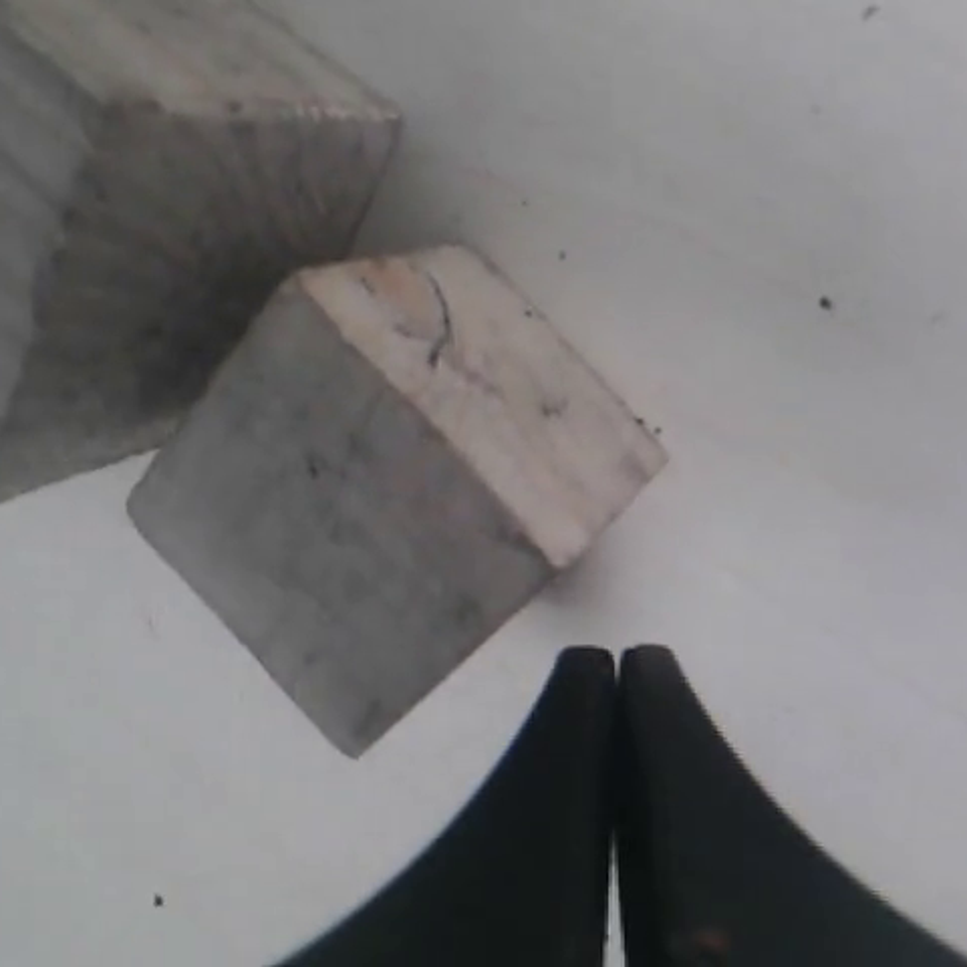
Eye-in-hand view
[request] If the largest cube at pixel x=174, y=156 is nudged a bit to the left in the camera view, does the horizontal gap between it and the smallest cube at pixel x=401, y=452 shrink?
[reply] No.
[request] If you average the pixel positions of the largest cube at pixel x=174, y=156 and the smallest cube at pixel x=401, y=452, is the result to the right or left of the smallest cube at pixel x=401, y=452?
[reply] Left.
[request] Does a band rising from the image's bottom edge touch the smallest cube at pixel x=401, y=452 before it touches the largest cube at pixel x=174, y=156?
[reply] Yes.
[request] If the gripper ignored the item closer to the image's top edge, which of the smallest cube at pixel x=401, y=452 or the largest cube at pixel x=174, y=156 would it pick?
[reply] The smallest cube.
